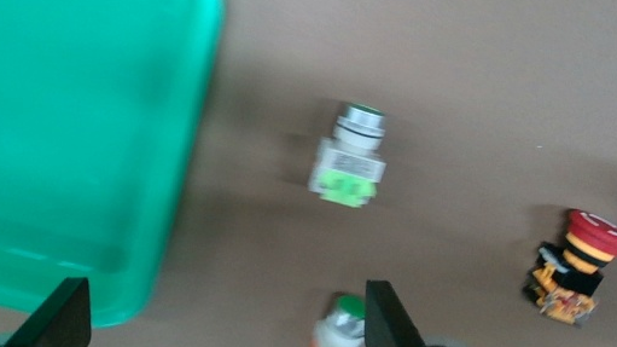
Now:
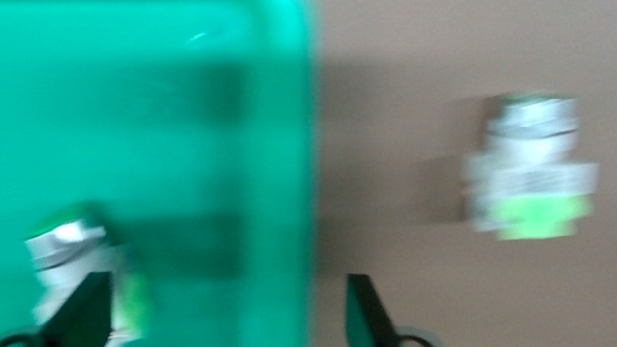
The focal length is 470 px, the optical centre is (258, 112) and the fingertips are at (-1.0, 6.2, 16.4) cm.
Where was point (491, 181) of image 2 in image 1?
[325, 157]
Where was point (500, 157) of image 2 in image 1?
[335, 143]
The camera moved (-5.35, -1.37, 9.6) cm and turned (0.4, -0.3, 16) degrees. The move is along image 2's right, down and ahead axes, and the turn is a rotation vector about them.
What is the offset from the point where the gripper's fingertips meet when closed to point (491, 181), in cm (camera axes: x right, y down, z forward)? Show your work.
Match in image 1: (325, 157)
Lens distortion: small
Without the rotation = (325, 157) rotated by (-0.4, 0.3, -16) degrees = (338, 140)
Disparity in x = 338 - 491 = -153 px
Pixels from centre = 338 - 258 = 80 px
Depth = (focal length · move right - pixels from centre · move ahead) / disparity = (470 · (-5.35) - 80 · 9.6) / (-153) = (-2514.5 - 768) / (-153) = -3282.5 / (-153) = 21.5 cm
Right of the camera = (x - centre x) · depth / focal length = (491 - 258) · 21.5 / 470 = 10.7 cm
Down from the camera = (y - centre y) · depth / focal length = (181 - 112) · 21.5 / 470 = 3.2 cm
Offset = (right, down, depth) - fingertips = (10.7, 3.2, 21.5) - (-1.0, 6.2, 16.4) = (11.7, -3.0, 5.1) cm
Between the fingers? no
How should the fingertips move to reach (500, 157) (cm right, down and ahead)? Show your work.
Match in image 1: (335, 143)
Lens distortion: small
Without the rotation = (335, 143) rotated by (-0.4, 0.3, -16) degrees = (344, 123)
Disparity in x = 344 - 500 = -156 px
Pixels from centre = 344 - 258 = 86 px
Depth = (focal length · move right - pixels from centre · move ahead) / disparity = (470 · (-5.35) - 86 · 9.6) / (-156) = (-2514.5 - 825.6) / (-156) = -3340.1 / (-156) = 21.4 cm
Right of the camera = (x - centre x) · depth / focal length = (500 - 258) · 21.4 / 470 = 11.0 cm
Down from the camera = (y - centre y) · depth / focal length = (157 - 112) · 21.4 / 470 = 2.0 cm
Offset = (right, down, depth) - fingertips = (11.0, 2.0, 21.4) - (-1.0, 6.2, 16.4) = (12.0, -4.2, 5.0) cm
Between the fingers? no
